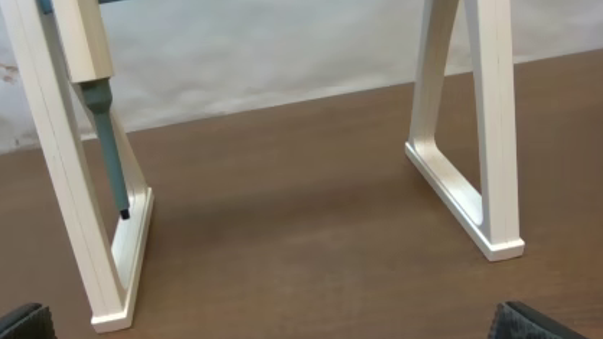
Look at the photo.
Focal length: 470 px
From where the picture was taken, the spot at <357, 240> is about 38.6 cm away.
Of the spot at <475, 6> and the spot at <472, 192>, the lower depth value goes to the spot at <475, 6>.
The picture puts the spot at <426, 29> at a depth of 37.7 cm.
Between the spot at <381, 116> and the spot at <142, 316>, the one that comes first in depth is the spot at <142, 316>.
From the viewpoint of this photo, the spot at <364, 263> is 36.2 cm away.
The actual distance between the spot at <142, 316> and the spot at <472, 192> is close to 27.9 cm.
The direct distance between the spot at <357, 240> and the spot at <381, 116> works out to 22.9 cm.
